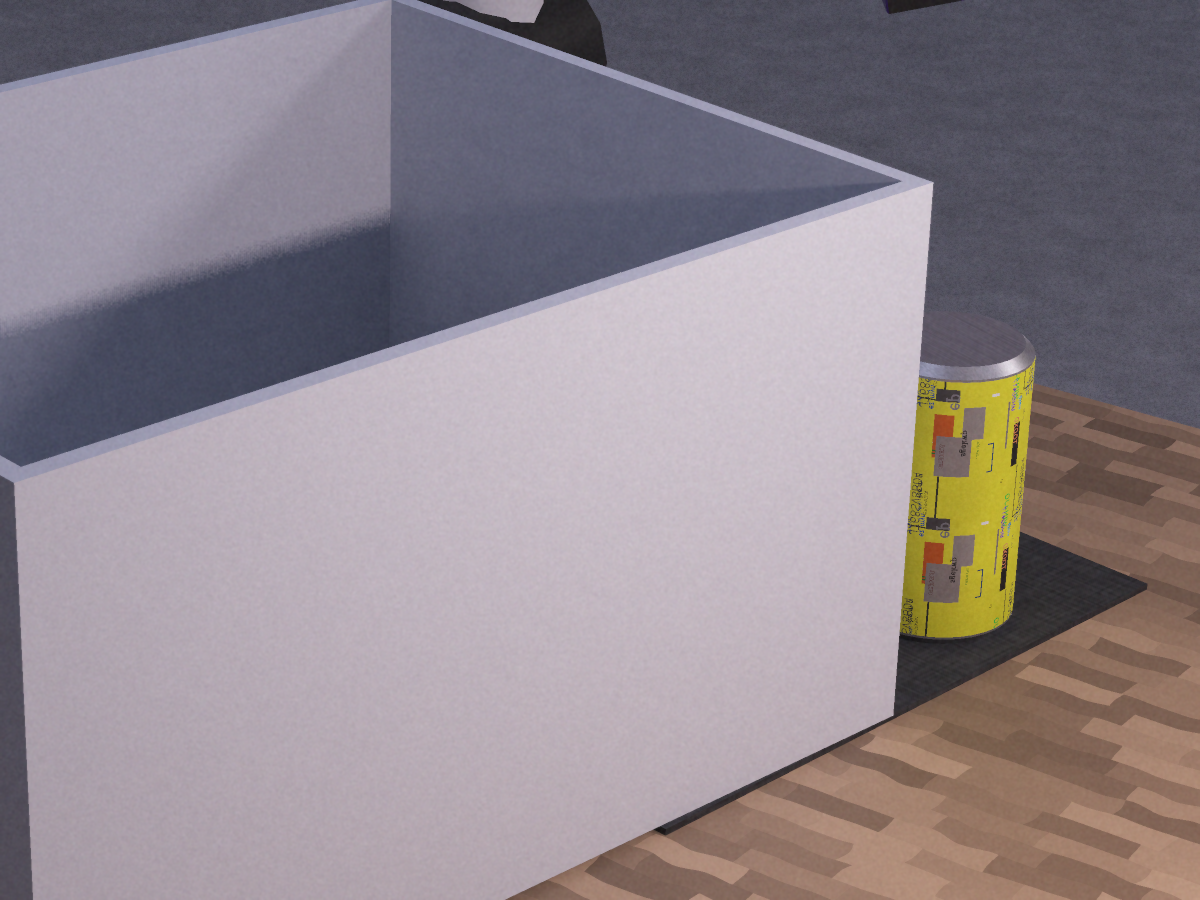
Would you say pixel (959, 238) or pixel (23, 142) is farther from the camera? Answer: Pixel (959, 238).
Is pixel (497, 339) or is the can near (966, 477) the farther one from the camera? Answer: The can near (966, 477).
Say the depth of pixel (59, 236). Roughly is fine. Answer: About 1.3 meters.
